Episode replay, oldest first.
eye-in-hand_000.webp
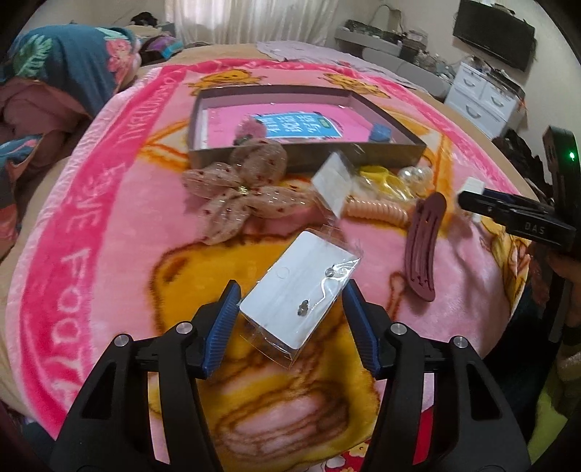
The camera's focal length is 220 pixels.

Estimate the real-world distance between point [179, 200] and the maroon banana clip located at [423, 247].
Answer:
About 9.0 inches.
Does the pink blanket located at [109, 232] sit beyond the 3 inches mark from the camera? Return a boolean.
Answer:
True
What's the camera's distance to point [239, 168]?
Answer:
About 7.3 inches.
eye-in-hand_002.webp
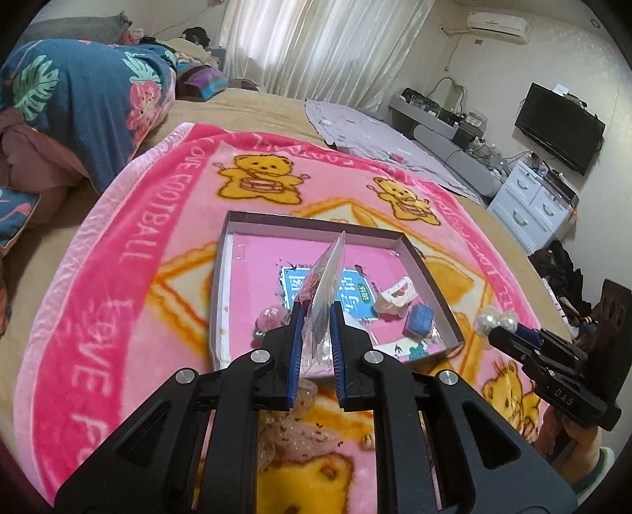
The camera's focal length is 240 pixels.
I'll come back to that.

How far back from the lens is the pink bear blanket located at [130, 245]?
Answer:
About 10.5 inches.
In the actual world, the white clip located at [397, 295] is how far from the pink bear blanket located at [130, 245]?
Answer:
About 14.7 inches.
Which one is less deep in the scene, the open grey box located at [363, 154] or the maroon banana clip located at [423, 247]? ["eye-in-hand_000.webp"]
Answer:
The maroon banana clip.
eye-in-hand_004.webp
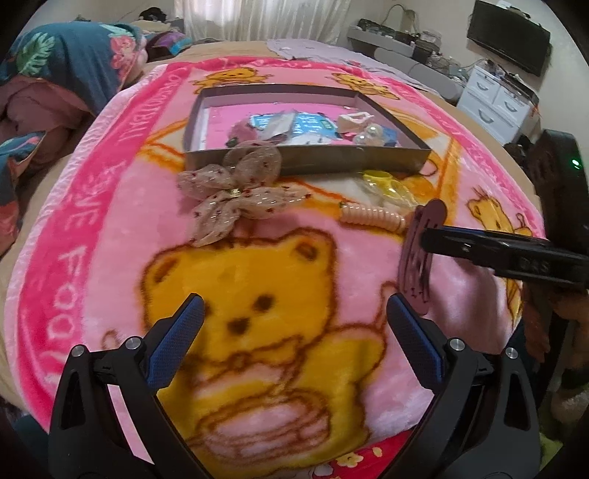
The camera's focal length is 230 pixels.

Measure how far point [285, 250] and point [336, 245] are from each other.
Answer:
About 1.6 inches.
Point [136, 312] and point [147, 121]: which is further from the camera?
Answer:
Point [147, 121].
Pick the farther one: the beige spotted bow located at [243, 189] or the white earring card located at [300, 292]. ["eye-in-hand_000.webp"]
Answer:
The beige spotted bow.
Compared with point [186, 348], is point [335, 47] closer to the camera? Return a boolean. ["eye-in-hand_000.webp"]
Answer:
False
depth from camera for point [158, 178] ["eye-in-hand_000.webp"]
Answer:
About 8.4 inches.
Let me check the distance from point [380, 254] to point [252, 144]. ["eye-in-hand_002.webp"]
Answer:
About 16.9 inches.
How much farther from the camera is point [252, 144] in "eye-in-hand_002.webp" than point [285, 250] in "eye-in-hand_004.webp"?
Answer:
16.0 inches.
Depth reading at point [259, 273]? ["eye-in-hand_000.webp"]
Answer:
About 6.0 inches.
